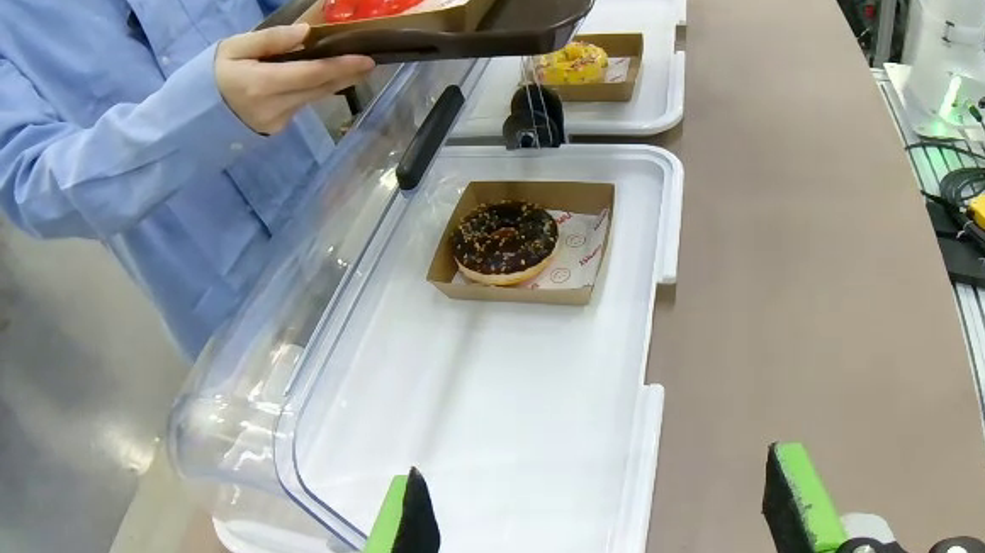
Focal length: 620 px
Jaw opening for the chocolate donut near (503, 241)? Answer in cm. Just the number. 9.0
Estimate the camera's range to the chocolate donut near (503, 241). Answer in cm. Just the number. 52.4
